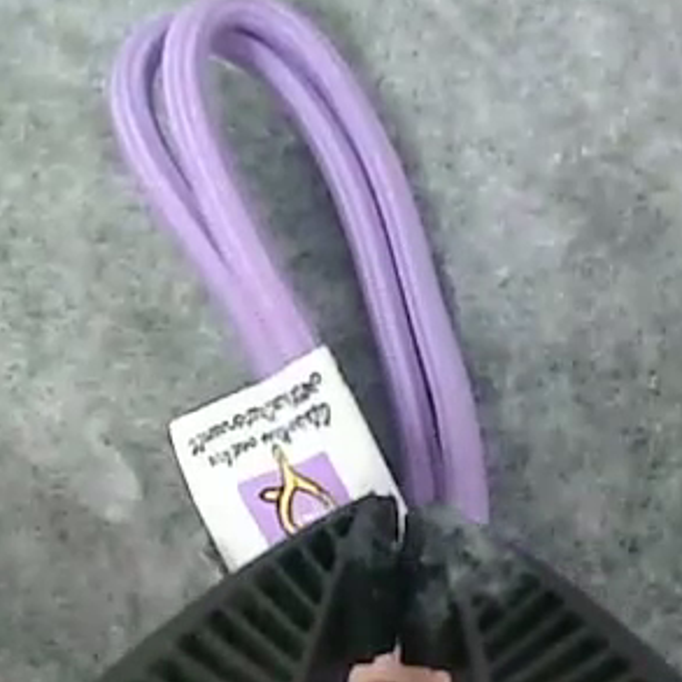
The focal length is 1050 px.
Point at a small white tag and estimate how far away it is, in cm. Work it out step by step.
Pixel: (282, 450)
Endpoints: (195, 503), (364, 419)
Size in the image = sqrt((364 - 195)**2 + (503 - 419)**2) = 189 px
Actual size ~ 2.5 cm
Distance = focal length * actual size / size in the image = 1050 * 2.5 / 189 = 13.9 cm
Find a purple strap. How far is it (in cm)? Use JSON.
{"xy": [164, 94], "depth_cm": 13.3}
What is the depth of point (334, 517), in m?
0.122
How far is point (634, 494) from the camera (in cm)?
13.7
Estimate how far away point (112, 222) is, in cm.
14.8
